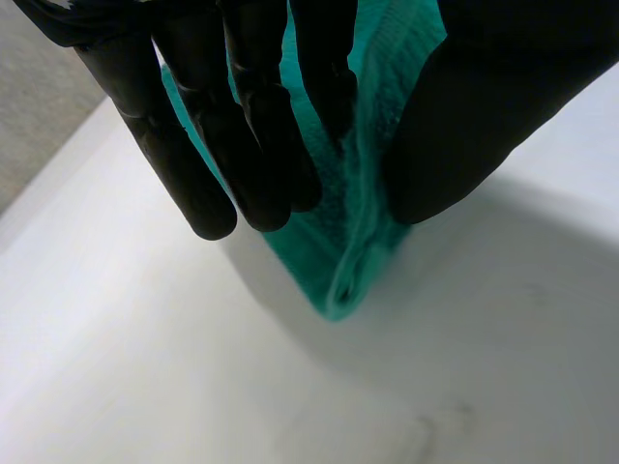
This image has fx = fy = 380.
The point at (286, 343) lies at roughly 12.2 centimetres from the camera.
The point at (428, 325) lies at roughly 10.8 centimetres from the camera.
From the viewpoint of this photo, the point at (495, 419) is 9.3 centimetres away.
